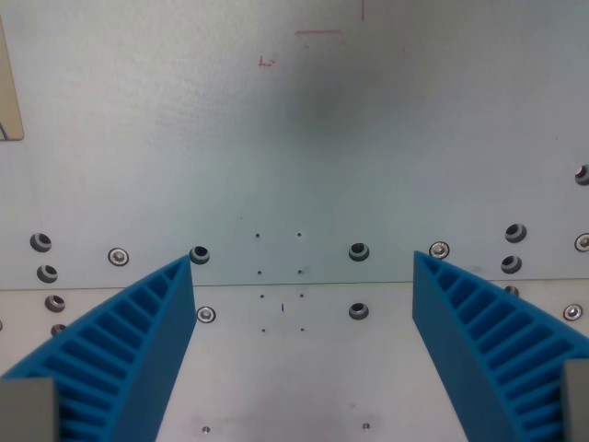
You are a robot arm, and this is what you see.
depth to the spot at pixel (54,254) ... 0.608 meters
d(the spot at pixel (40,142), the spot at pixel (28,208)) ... 0.077 meters
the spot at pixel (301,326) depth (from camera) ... 0.656 meters
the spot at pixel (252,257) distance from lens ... 0.611 meters
